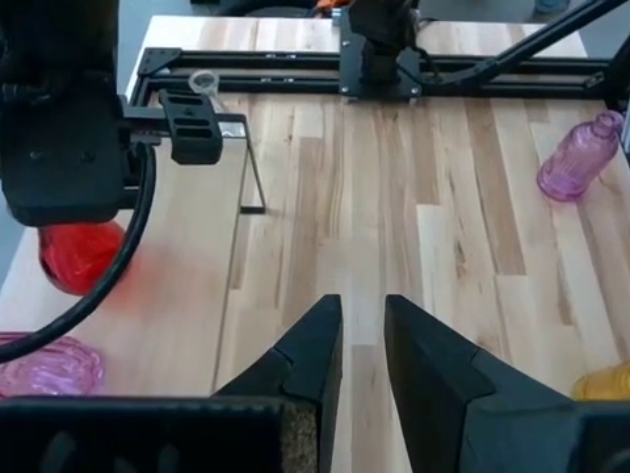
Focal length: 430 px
**Question:** By the rule that equal-sized things look smaller with distance, which of two equal-sized objects at these positions would seem smallest, the pink vase at pixel x=587, y=149 or the red vase at pixel x=80, y=245?
**Answer:** The pink vase.

**Question:** If I want to set a napkin beside the red vase at pixel x=80, y=245 on the side facing the pink vase at pixel x=587, y=149, which side of the red vase at pixel x=80, y=245 is that in the image, right or left?
**Answer:** Right.

**Question:** Suppose the pink vase at pixel x=587, y=149 and the red vase at pixel x=80, y=245 swapped positions. From the camera's view, which side of the red vase at pixel x=80, y=245 would the pink vase at pixel x=587, y=149 sit on, left or right?
**Answer:** Left.

**Question:** In standard image coordinates, where y grows downward, which of the pink vase at pixel x=587, y=149 or the red vase at pixel x=80, y=245 has the larger y value?
**Answer:** The red vase.

